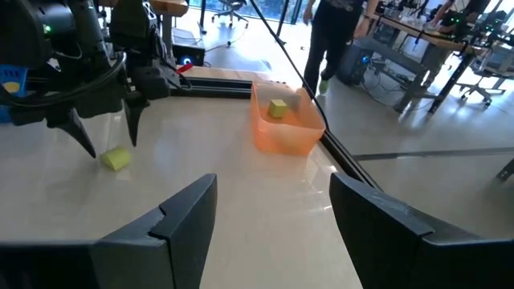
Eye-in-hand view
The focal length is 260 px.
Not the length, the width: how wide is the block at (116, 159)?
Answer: 0.036 metres
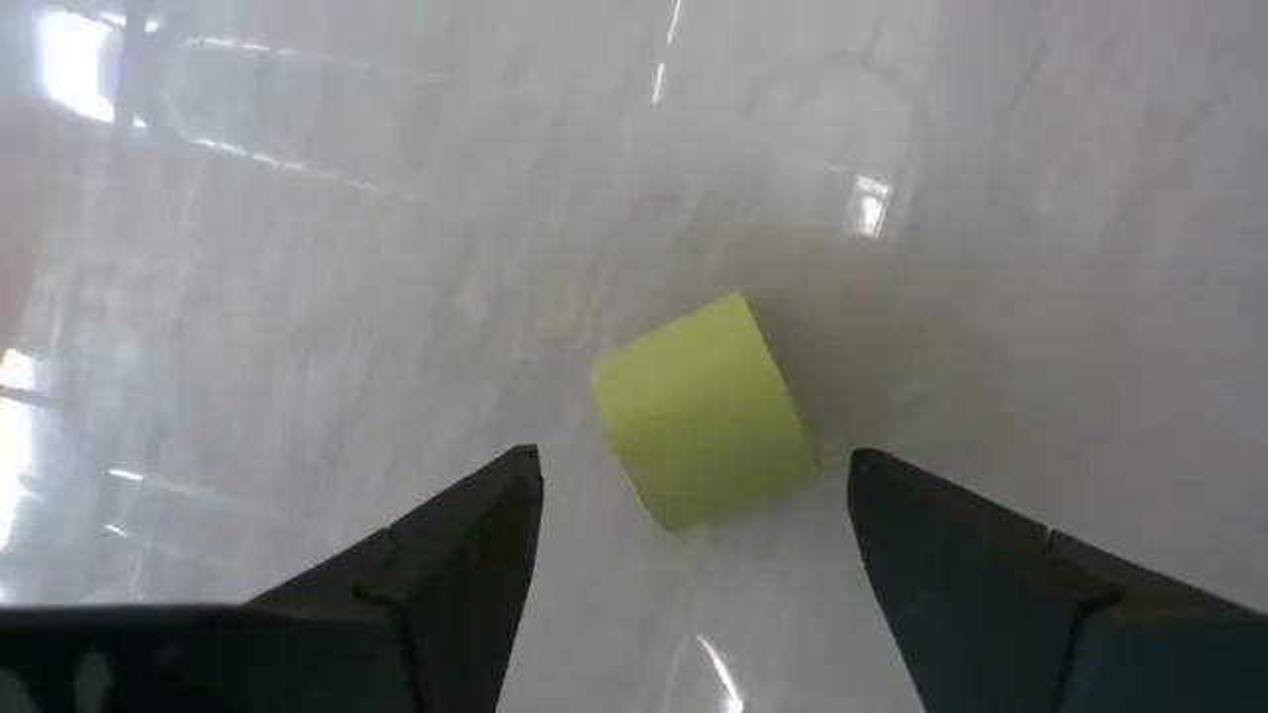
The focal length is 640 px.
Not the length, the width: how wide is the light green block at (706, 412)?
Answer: 0.032 metres
